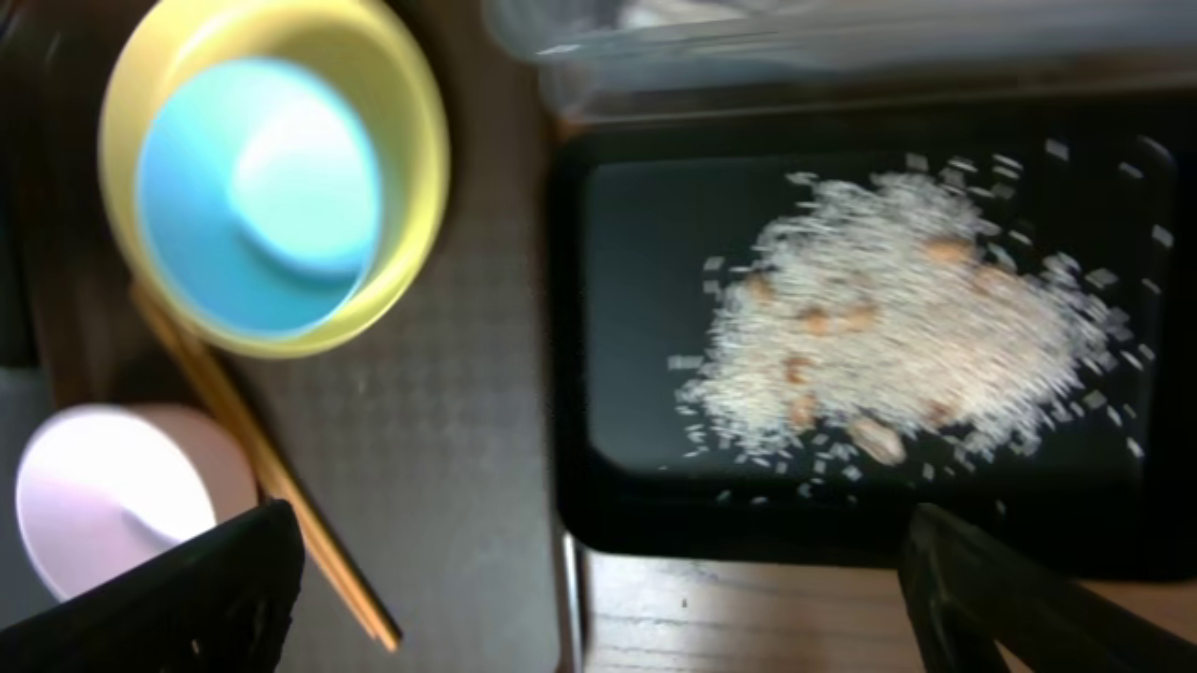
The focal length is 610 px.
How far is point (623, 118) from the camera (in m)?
0.278
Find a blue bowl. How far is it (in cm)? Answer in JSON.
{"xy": [259, 176], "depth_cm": 30.9}
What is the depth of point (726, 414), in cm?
29.3
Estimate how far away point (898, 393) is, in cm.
27.6
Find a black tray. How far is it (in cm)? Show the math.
Location: (666, 193)
Edges: (554, 338), (1184, 338)
Apparent size = 1184 - 554 = 630 px
True size ≈ 27.1 cm
Depth = focal length · true size / apparent size = 610 · 27.1 / 630 = 26.2 cm
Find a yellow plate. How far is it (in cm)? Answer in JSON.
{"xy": [339, 36], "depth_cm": 29.3}
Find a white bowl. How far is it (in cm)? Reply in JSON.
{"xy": [135, 475], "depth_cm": 35.3}
